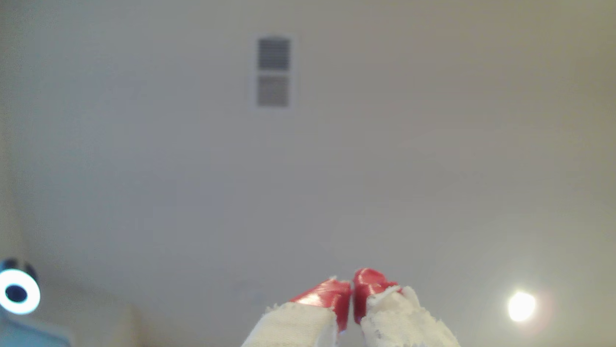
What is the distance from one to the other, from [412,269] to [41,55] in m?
1.514

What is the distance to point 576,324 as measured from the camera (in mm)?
1466

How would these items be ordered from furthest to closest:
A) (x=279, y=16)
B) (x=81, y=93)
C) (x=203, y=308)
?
(x=203, y=308), (x=81, y=93), (x=279, y=16)

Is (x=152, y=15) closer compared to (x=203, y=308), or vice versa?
(x=152, y=15)

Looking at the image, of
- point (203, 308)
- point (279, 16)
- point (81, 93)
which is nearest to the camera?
point (279, 16)

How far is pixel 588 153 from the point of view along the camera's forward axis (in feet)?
4.059

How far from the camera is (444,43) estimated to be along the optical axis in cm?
119.2

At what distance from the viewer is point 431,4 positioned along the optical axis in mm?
1158

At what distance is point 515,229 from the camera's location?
1.357 metres

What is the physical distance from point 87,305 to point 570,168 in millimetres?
1871

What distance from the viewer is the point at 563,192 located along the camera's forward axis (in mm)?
1294

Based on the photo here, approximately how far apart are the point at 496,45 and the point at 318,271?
91.7 cm

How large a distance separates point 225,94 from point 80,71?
1.765ft

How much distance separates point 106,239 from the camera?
153.0 cm

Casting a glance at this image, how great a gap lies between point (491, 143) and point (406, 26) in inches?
16.92

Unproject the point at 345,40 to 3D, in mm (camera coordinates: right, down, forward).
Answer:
(105, -373, 1221)

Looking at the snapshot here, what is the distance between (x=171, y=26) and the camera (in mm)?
1251

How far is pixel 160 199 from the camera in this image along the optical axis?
4.757 ft

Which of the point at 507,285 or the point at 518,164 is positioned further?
the point at 507,285

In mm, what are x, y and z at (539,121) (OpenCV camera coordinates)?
(709, -168, 1229)

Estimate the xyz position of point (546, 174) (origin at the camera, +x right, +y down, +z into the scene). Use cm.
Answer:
(76.4, -0.5, 128.1)

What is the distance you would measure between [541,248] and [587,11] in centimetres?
83.8
